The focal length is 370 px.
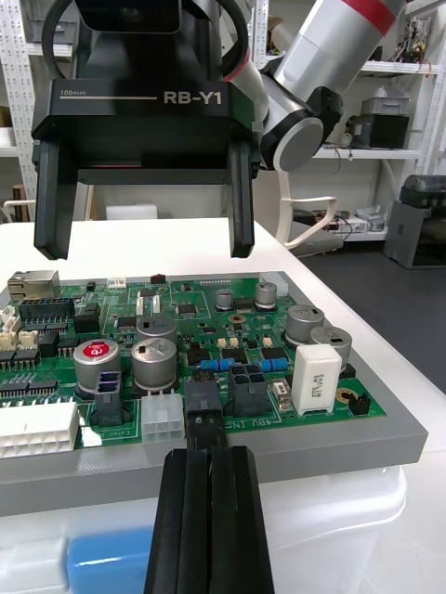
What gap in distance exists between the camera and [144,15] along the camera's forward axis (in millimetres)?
143

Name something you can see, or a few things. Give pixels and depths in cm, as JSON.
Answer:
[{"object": "white connector", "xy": [160, 422], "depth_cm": 12.0}, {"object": "black four-pin socket", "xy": [249, 390], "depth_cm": 12.8}]

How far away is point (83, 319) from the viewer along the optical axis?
0.186 meters

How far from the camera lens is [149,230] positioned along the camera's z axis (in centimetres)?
95.8

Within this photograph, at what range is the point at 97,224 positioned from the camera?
1.007 meters

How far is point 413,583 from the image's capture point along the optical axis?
0.737ft

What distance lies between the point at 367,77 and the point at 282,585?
3.421 meters

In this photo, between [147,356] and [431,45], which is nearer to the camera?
[147,356]

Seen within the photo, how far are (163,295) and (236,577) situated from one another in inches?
6.79

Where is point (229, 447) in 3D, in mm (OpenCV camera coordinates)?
(3, 44, 104)

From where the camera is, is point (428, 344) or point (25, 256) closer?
point (25, 256)

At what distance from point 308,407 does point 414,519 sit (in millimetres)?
206

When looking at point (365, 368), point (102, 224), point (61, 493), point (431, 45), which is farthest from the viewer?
point (431, 45)

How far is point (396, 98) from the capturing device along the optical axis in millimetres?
2731

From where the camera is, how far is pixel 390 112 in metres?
2.783

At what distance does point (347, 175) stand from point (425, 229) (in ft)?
2.906

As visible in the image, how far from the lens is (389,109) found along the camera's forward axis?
9.090 feet

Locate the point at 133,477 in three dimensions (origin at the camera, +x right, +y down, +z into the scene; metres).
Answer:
(-0.028, 0.059, 0.116)
